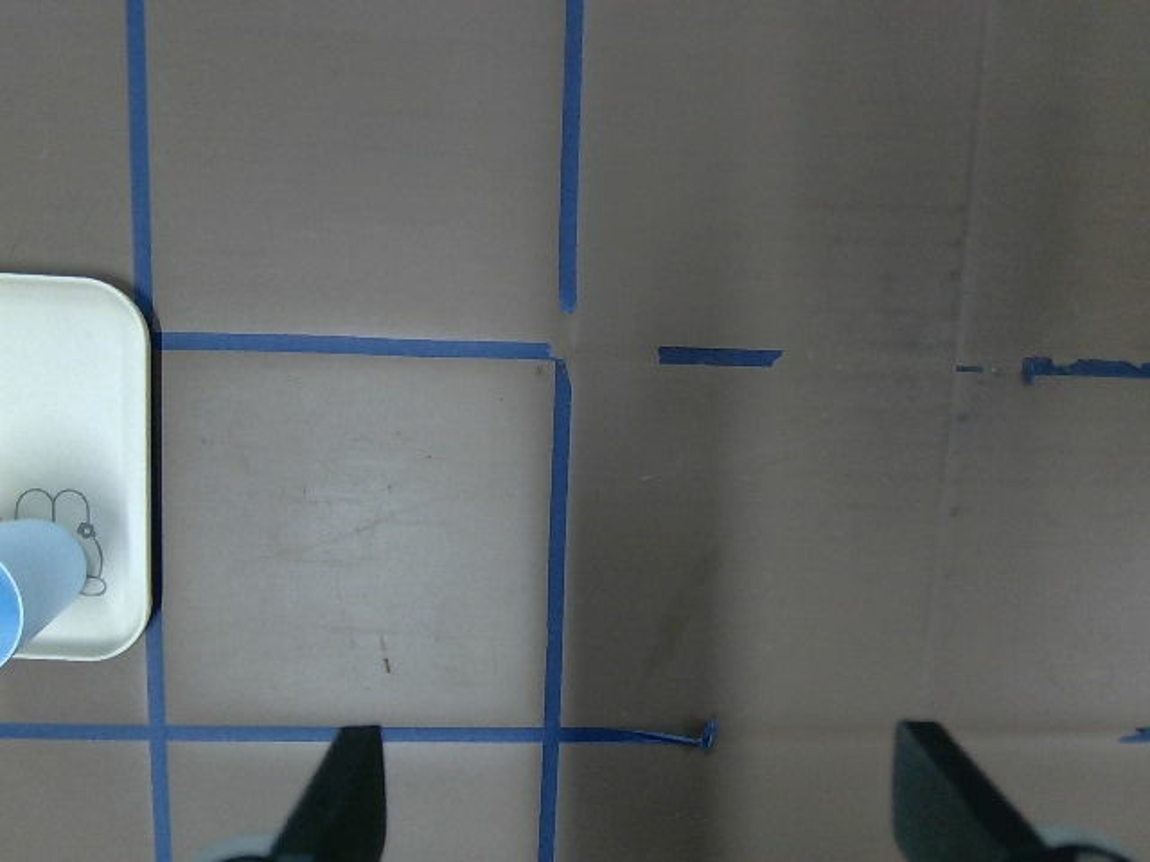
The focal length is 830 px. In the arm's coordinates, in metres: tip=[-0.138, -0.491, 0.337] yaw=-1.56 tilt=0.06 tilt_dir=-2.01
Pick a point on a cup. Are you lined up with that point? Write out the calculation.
Cup: at (42, 555)
Where the gripper would land: (570, 457)
Offset right in the picture ~ -0.283 m
Offset up in the picture ~ -0.041 m
Picture right, in the arm's axes = (cos(yaw), sin(yaw)) = (cos(-1.56), sin(-1.56)) = (0.011, -1.000)
Picture up, in the arm's axes = (-sin(yaw), cos(yaw)) = (1.000, 0.011)
Move = offset right * picture right + offset up * picture up = -0.283 * (0.011, -1.000) + (-0.041) * (1.000, 0.011) = (-0.044, 0.283) m
Target = tip + move = (-0.138, -0.491) + (-0.044, 0.283) = (-0.182, -0.208) m
Distance to move = sqrt((-0.044)**2 + 0.283**2) = 0.286 m
Lined up (within 0.02 m)? 0.286 >= 0.02, so no
